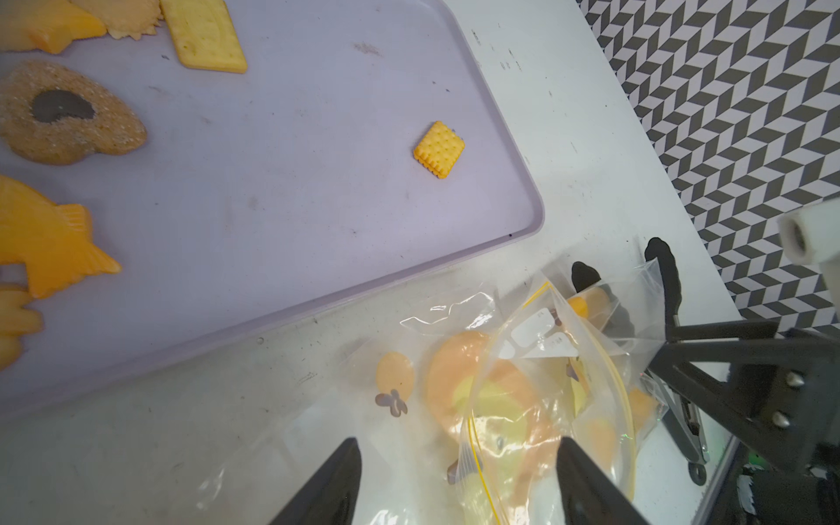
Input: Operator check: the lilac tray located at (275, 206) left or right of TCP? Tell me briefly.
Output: Left, judging by the image.
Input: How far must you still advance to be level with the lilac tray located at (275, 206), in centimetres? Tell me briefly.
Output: Roughly 12.9 cm ahead of the tips.
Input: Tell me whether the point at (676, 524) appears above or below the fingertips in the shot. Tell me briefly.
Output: The point at (676, 524) appears below the fingertips in the shot.
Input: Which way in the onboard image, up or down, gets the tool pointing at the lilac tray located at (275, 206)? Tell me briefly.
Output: The answer is up.
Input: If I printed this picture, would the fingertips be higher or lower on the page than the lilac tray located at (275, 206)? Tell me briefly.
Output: The fingertips are lower in the picture.
